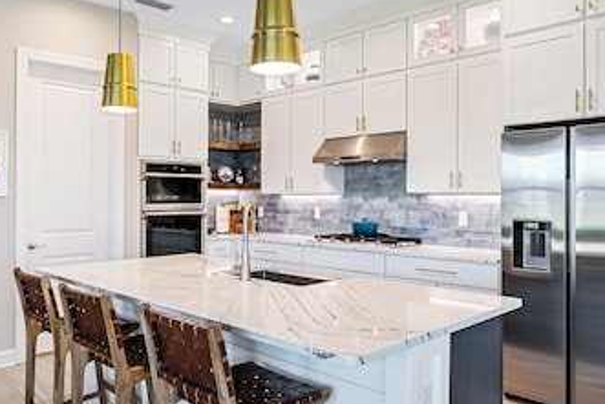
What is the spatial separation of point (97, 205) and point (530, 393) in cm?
358

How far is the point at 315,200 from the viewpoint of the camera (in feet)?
18.5

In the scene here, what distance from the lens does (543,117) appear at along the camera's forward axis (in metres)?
3.50

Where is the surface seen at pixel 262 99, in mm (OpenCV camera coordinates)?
(-436, -1071, 5681)

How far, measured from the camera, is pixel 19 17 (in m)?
4.06

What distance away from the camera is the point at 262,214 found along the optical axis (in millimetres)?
6184

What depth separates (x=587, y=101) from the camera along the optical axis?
3.34m

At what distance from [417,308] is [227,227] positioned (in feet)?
13.0

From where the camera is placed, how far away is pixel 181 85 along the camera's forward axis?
5.15 metres

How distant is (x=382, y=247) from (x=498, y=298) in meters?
2.08

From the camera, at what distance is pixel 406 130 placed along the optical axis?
14.9 ft

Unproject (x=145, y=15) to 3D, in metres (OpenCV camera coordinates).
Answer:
(-1.41, -1.66, 4.75)

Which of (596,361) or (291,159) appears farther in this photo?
(291,159)

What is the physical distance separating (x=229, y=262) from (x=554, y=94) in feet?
7.29

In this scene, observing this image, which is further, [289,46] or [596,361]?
[596,361]

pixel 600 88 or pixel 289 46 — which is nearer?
pixel 289 46

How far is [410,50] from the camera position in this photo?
14.8 ft

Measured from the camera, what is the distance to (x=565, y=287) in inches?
133

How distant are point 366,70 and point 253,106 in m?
1.67

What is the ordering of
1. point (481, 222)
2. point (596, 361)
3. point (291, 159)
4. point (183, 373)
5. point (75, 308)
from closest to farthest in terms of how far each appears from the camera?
point (183, 373)
point (75, 308)
point (596, 361)
point (481, 222)
point (291, 159)

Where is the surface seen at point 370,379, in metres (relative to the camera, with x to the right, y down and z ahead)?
(0.21, 0.58, 1.83)

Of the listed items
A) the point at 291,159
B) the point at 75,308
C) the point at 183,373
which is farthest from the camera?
the point at 291,159

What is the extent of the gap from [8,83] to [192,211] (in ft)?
6.48
